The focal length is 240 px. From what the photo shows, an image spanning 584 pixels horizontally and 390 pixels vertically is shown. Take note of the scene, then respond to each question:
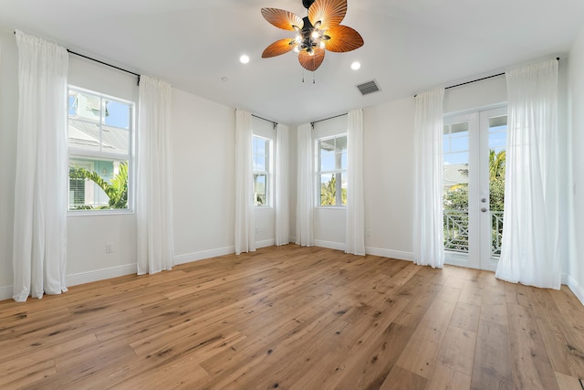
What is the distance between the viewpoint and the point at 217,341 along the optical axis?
178cm

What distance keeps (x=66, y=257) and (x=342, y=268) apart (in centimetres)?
360

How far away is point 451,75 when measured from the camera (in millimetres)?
3479

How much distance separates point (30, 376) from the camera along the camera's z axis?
141 cm

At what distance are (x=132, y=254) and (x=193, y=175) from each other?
1514mm

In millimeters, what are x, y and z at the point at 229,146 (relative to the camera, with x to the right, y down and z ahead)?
(-1231, -952, 4695)

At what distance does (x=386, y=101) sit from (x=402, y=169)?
1.30 meters

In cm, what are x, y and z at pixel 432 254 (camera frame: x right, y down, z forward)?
(222, 93, 375)

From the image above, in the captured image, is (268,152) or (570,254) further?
(268,152)

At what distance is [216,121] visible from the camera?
177 inches

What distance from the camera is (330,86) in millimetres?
3908

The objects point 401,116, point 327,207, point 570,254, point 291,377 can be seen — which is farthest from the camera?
point 327,207

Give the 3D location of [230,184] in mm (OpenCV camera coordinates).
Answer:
(-1218, -217, 4715)

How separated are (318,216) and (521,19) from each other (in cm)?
422

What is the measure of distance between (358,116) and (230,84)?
247 centimetres

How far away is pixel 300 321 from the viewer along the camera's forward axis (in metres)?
2.07

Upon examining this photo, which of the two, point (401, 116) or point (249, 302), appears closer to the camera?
point (249, 302)

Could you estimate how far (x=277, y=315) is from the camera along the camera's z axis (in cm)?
218

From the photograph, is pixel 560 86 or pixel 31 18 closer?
pixel 31 18

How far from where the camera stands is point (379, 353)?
1.63 meters

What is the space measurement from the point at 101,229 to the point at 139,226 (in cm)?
42

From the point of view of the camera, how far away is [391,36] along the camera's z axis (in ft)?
9.03

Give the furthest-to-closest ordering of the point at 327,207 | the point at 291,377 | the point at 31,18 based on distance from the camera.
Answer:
the point at 327,207 → the point at 31,18 → the point at 291,377
